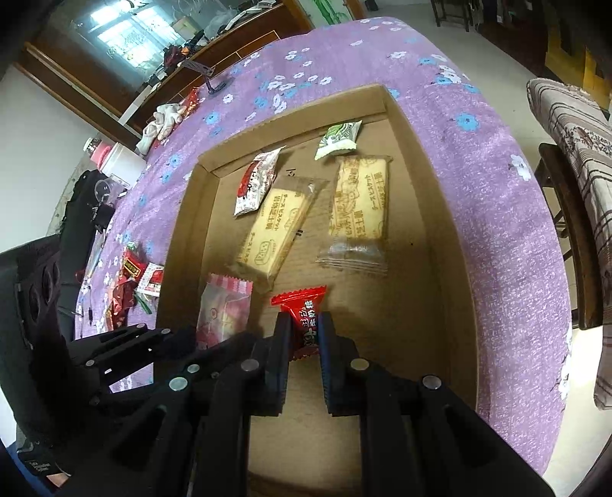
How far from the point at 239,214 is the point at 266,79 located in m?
0.28

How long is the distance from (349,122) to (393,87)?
78 millimetres

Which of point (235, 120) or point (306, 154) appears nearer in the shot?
point (306, 154)

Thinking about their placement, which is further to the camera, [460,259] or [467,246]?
[467,246]

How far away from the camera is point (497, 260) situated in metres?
0.10

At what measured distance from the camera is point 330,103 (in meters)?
0.17

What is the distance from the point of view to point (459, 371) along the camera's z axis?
8.2cm

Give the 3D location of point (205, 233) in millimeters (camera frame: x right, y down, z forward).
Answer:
(-101, -24, 224)

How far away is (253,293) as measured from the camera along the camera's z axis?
6.63 inches

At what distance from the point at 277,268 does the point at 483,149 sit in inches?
6.95

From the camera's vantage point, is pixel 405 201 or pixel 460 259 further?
pixel 405 201

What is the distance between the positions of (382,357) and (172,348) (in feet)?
0.43

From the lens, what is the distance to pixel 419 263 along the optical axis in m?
0.13

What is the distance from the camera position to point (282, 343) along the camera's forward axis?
9.2 cm

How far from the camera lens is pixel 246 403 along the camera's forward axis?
6.4cm

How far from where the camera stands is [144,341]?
12.1 cm

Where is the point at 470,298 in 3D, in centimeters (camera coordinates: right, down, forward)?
(6.7, 1.7, 7.7)

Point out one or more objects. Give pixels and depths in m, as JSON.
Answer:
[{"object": "small red candy", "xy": [303, 317], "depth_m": 0.120}]
